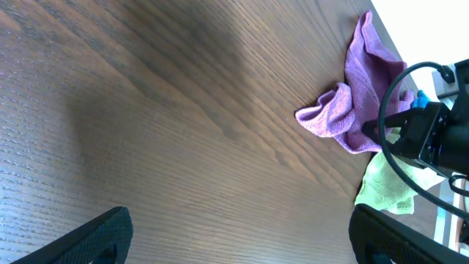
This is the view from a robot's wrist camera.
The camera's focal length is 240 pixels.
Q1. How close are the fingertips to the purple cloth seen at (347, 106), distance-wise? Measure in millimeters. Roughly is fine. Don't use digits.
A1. Three hundred eighteen millimetres

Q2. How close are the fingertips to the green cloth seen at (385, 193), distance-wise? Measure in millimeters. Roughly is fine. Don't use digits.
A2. Four hundred forty-one millimetres

